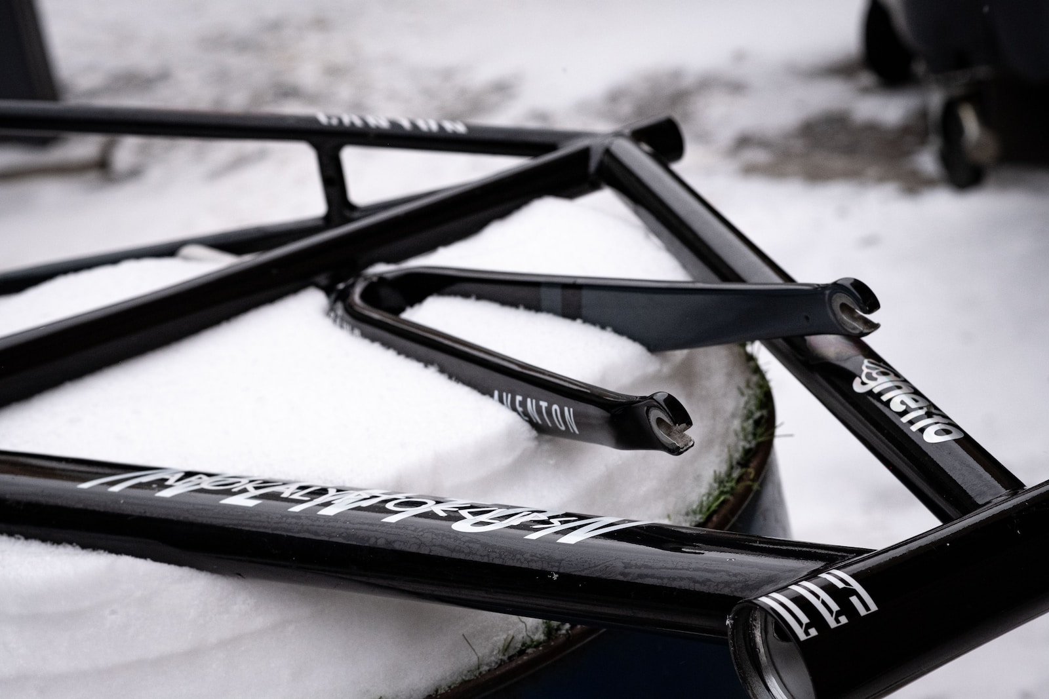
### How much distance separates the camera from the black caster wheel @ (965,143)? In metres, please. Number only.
2.89

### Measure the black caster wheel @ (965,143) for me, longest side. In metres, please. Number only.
0.16

